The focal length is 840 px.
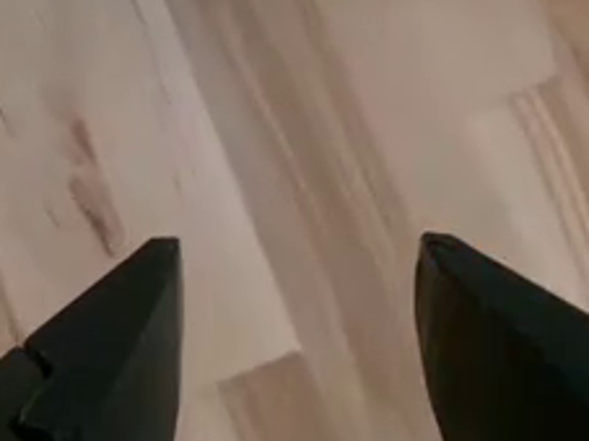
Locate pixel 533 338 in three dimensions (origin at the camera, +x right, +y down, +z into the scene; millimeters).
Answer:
(21, 10, 78)

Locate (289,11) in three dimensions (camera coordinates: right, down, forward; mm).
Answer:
(-2, -79, 314)

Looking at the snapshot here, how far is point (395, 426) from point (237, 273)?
0.076 metres

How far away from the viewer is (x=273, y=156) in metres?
0.309

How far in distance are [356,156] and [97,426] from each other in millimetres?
254

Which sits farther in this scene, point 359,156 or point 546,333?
point 359,156

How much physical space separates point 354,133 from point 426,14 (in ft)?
0.179

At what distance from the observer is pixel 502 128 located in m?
0.317

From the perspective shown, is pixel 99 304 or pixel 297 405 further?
pixel 297 405

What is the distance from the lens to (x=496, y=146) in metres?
0.316

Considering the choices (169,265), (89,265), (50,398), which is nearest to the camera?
(50,398)

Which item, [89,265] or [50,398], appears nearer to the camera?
[50,398]

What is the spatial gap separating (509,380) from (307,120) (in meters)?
0.236

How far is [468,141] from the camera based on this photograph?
315mm

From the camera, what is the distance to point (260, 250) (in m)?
0.306

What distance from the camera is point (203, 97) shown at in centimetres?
30.9

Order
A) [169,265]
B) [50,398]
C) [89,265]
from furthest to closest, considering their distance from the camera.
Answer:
[89,265]
[169,265]
[50,398]

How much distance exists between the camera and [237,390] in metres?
0.302

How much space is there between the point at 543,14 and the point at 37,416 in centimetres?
29.8

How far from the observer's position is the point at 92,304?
8.3cm

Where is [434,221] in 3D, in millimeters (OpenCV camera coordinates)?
(50, 0, 312)

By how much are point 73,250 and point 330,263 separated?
9.3cm

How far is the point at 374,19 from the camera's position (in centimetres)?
31.6
